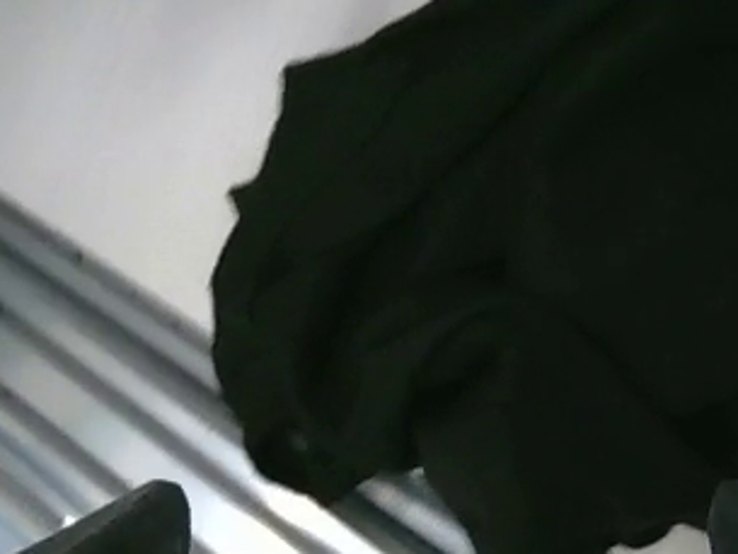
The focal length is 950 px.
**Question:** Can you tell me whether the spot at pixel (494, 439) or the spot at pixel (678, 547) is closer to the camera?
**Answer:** the spot at pixel (494, 439)

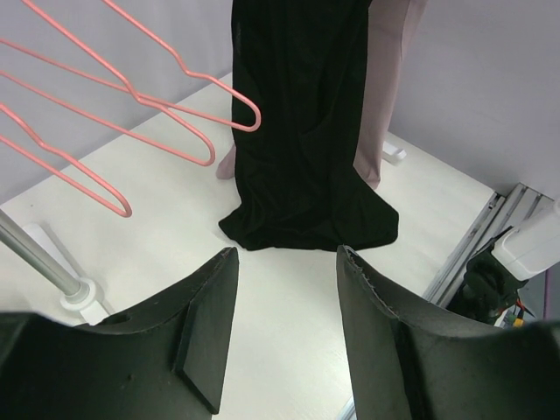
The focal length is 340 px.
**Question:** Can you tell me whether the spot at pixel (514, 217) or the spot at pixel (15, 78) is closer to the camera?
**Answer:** the spot at pixel (15, 78)

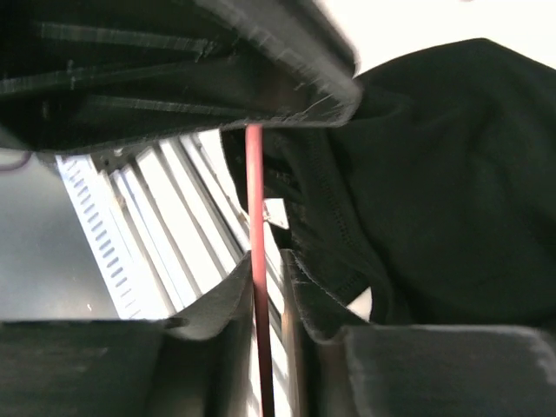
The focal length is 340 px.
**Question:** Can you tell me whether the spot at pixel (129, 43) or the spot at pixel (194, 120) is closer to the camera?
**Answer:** the spot at pixel (129, 43)

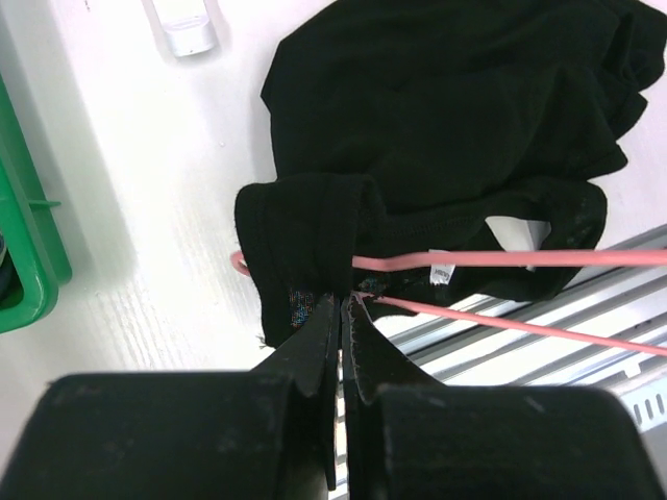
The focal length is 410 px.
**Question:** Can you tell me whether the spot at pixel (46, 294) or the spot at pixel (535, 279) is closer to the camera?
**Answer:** the spot at pixel (46, 294)

